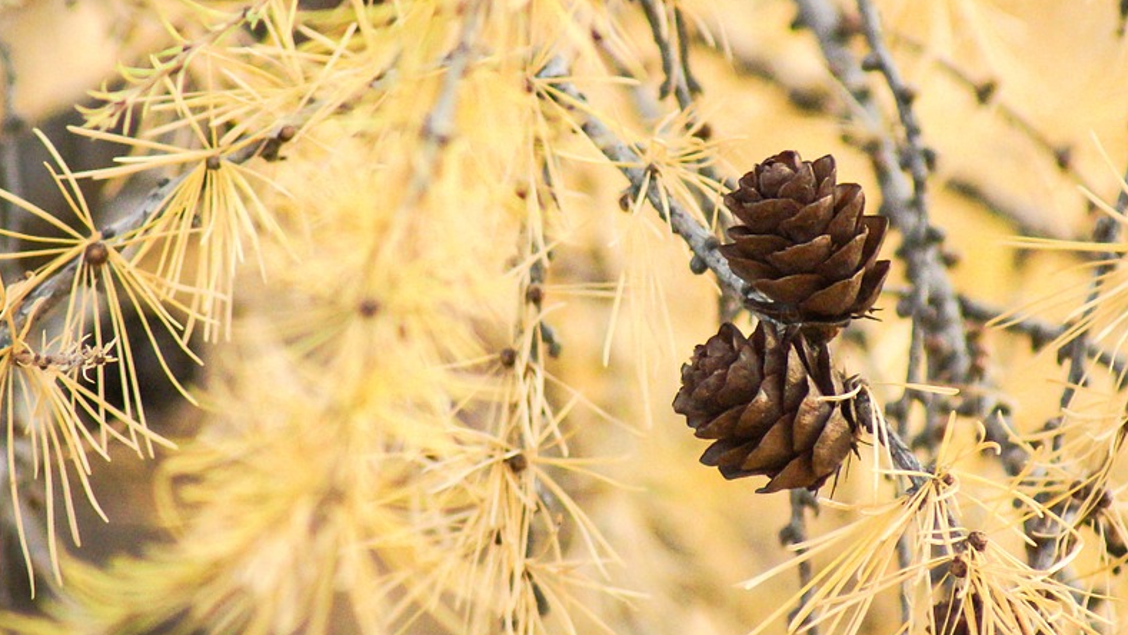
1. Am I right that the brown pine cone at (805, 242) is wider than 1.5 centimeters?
Yep.
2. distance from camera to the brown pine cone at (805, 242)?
Close to 19.8 centimeters.
